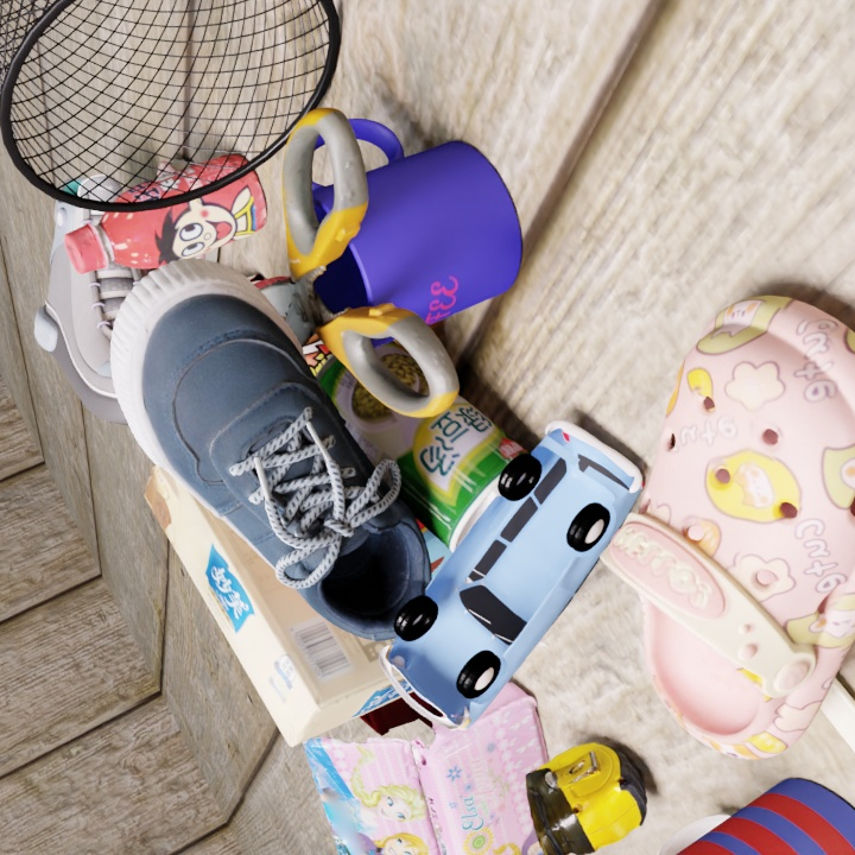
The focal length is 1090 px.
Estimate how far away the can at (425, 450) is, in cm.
59.1
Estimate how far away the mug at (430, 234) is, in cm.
53.0
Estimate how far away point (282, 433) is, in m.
0.472
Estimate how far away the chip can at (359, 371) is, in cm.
70.8
